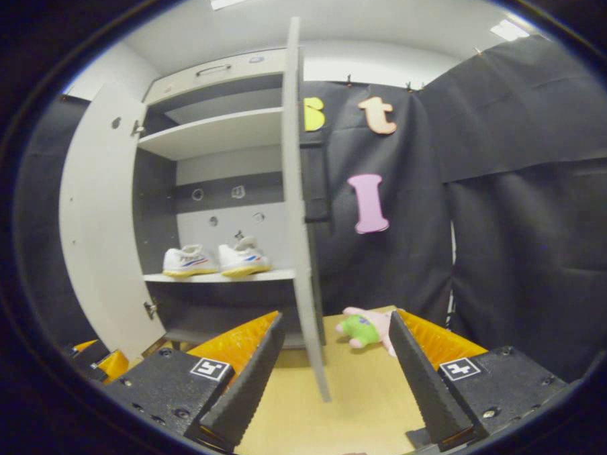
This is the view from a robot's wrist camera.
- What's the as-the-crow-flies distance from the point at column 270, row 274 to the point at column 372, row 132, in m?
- 0.909 metres
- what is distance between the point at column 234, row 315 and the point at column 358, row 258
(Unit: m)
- 0.624 metres
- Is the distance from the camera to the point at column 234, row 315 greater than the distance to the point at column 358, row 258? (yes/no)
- no
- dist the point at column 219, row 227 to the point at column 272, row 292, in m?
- 0.320 metres
